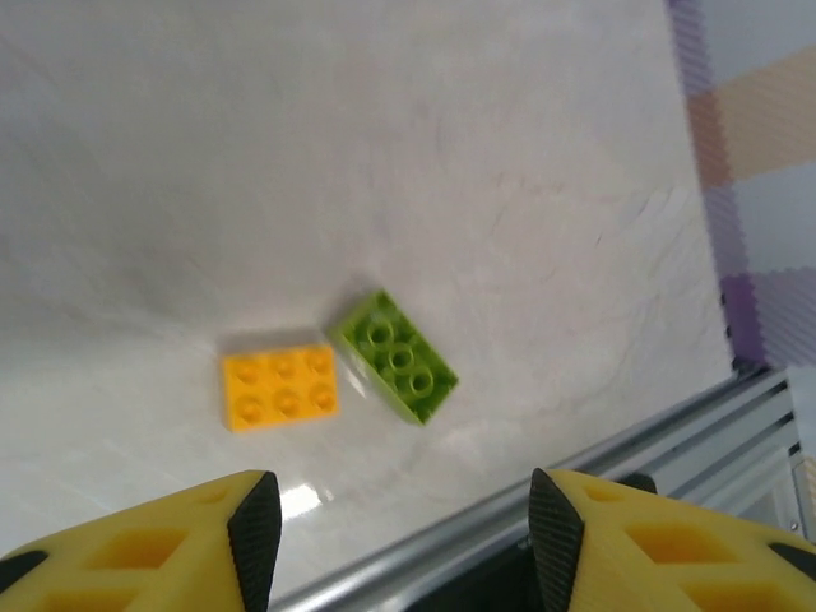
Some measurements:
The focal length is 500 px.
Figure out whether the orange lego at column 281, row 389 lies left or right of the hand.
left
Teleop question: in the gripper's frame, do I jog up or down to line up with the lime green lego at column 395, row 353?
down
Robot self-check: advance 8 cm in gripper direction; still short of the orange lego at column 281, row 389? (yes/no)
yes
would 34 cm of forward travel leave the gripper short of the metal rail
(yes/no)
no
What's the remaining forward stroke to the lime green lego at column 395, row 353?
about 14.2 cm
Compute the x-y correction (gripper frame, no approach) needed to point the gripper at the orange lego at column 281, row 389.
left 5.2 cm, then down 5.3 cm
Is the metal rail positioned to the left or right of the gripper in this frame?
right
